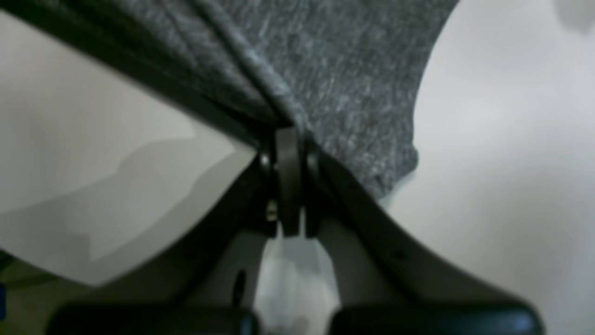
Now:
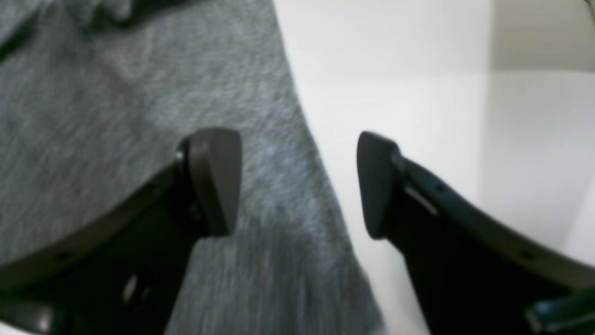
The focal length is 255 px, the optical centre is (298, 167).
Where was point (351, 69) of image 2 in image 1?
out of view
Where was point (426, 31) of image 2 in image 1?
out of view
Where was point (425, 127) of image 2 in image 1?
out of view
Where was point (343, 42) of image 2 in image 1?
out of view
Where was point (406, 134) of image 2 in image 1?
out of view
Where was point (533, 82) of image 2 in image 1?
out of view
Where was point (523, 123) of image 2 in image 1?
out of view
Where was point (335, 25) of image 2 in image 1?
out of view
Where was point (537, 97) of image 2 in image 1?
out of view
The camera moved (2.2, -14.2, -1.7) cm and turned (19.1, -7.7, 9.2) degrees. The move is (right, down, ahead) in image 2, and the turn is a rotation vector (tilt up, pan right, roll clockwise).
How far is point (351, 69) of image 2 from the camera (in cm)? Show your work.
In image 1: out of view, so can't triangulate
Depth by eye ≈ 19.9 cm
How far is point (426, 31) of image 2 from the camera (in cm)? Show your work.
In image 1: out of view, so can't triangulate
Depth by eye ≈ 21.5 cm
